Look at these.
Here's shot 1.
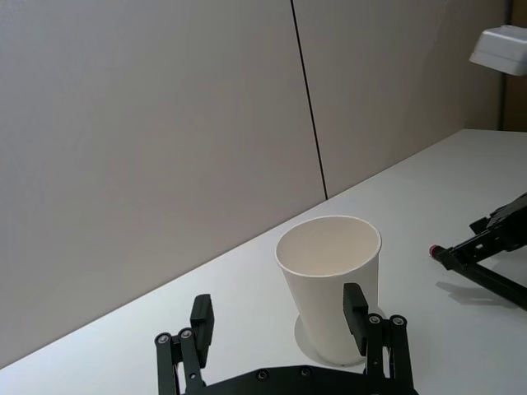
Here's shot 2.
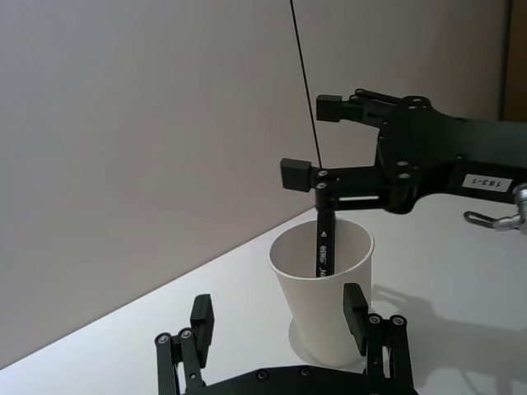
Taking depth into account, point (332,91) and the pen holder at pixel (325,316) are thirty-nine centimetres apart.
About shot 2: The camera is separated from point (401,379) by thirteen centimetres.
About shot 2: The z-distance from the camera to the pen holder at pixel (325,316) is twenty-five centimetres.
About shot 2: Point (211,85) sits forty-three centimetres from the camera.
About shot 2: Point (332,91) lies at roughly fifty-four centimetres from the camera.
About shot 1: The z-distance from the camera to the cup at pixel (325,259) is thirty-one centimetres.
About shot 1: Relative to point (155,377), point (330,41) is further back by nineteen centimetres.
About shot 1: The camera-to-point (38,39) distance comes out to thirty-two centimetres.
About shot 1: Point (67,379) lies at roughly thirty-four centimetres from the camera.
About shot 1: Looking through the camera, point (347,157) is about sixty centimetres away.
